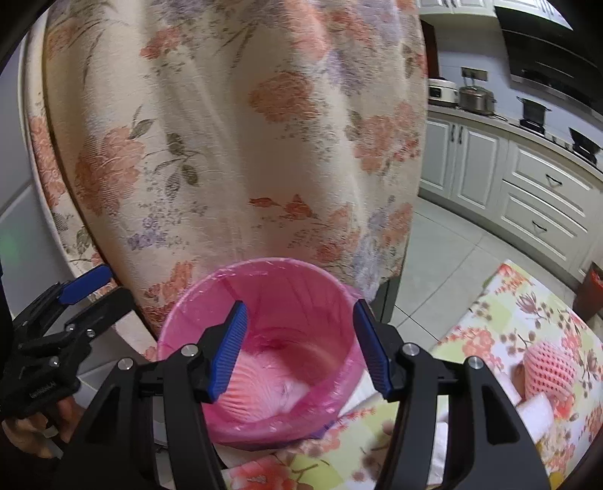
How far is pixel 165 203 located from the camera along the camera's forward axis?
0.243m

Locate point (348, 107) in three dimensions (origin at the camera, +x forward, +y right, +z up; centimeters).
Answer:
(30.1, 7.2, 21.2)

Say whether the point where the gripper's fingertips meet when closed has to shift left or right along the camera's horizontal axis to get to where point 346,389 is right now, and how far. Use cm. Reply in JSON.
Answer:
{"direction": "right", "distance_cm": 3.6}

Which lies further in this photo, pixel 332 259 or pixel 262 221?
pixel 332 259

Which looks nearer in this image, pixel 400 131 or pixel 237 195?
pixel 237 195

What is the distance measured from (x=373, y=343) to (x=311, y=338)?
0.324 metres

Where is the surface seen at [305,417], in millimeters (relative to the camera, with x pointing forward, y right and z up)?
(144, 4, -131)

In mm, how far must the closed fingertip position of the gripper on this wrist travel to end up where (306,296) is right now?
205

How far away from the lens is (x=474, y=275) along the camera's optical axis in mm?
1035

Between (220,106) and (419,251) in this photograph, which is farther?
(419,251)

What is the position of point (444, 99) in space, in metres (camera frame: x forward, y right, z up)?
(1.191, 1.047, 1.080)

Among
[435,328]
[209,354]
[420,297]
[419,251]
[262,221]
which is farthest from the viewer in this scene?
[419,251]

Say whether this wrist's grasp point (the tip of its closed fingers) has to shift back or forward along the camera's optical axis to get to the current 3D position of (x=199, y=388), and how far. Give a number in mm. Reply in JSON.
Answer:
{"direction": "back", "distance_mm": 67}

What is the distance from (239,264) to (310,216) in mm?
122

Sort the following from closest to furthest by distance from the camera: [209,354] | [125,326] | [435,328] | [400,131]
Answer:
[209,354], [125,326], [400,131], [435,328]

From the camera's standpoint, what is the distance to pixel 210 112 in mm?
228

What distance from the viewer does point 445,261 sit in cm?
116.2

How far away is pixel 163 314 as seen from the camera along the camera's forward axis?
0.265 m

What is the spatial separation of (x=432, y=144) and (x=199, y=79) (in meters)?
1.707

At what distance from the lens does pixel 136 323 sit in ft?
0.794

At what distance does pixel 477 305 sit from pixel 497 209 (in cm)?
139.8

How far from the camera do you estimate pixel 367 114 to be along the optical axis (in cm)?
32.0

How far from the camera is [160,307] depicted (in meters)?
0.259

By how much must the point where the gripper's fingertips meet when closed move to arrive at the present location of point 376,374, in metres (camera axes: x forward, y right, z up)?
(-0.052, 0.028, -0.013)

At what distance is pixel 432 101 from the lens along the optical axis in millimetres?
1290

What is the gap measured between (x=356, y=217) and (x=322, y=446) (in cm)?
34.2

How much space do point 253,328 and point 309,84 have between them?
0.386 m
